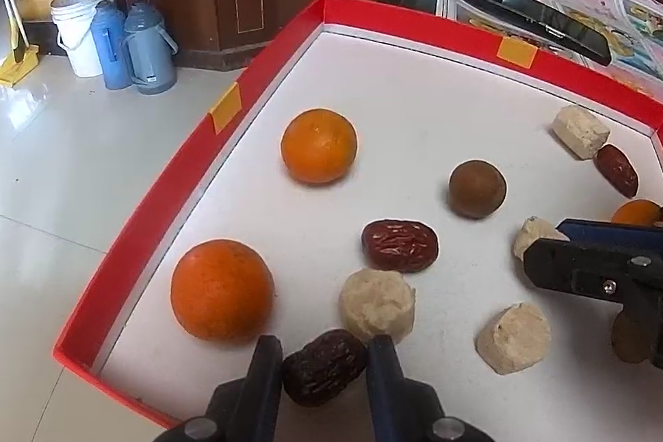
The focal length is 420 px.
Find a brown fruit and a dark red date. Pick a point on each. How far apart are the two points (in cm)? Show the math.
Brown fruit: pixel (477, 189), depth ~ 15.9 cm
Dark red date: pixel (322, 369), depth ~ 11.6 cm
Gap across the image ~ 8.4 cm
Depth gap = 15.9 - 11.6 = 4.3 cm
Distance = sqrt(gap across the image**2 + depth gap**2) = sqrt(8.4**2 + 4.3**2) = 9.4 cm
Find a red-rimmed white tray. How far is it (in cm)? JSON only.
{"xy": [219, 152], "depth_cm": 18.1}
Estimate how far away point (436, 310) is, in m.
0.148
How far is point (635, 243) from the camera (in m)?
0.130
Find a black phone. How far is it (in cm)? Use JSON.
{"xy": [534, 20], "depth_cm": 33.1}
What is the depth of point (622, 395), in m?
0.128
